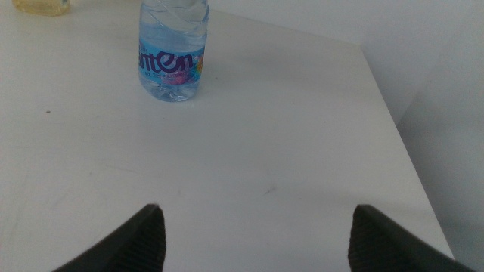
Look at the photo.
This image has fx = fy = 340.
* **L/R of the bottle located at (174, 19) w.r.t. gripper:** Left.
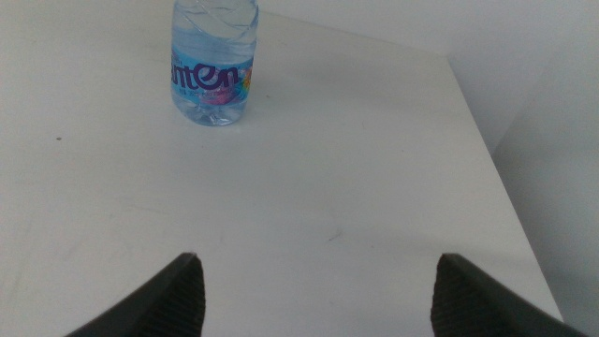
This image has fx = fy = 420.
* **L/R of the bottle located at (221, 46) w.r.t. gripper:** Left.
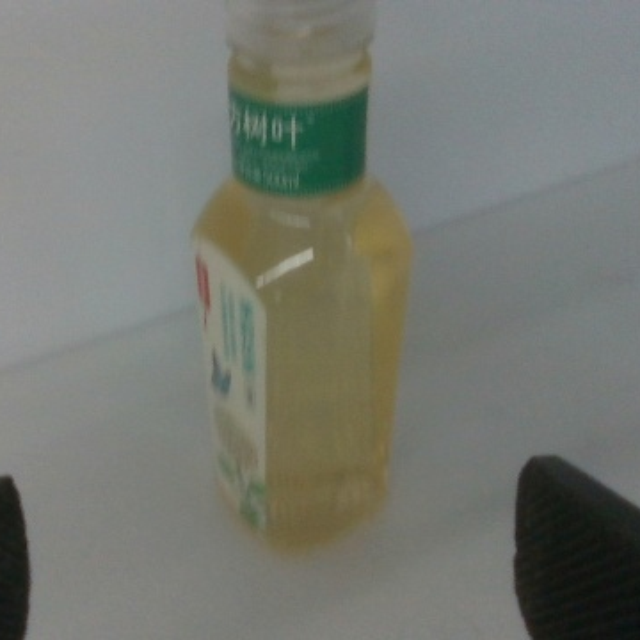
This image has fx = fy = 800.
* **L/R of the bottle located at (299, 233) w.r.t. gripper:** Right.
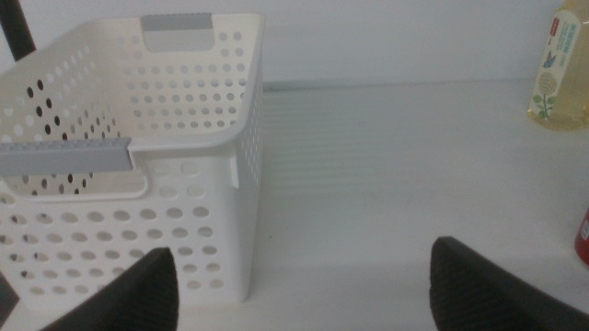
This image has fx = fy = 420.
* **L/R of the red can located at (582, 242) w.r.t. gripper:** Right.
